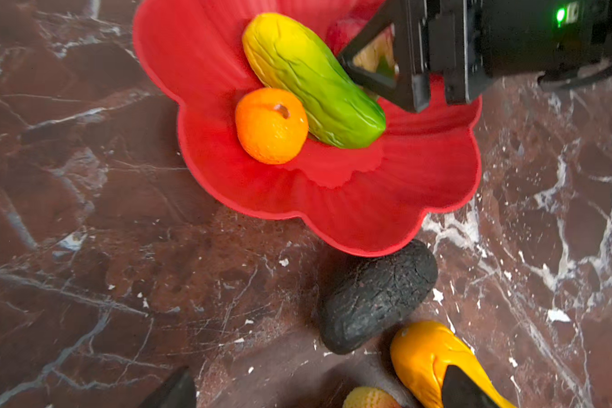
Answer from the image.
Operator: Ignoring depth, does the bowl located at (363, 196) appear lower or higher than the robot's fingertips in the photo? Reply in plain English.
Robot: The bowl located at (363, 196) is higher in the photo.
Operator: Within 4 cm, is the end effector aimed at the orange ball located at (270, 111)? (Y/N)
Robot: N.
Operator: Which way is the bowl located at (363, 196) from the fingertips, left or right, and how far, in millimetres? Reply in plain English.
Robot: The left/right gap between the gripper fingers and the bowl located at (363, 196) measures 37 mm right.
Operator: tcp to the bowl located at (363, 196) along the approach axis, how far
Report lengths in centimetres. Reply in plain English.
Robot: The gripper's remaining advance to be level with the bowl located at (363, 196) is 15.2 cm.
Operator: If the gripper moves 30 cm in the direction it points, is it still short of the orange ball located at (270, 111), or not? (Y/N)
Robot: N.
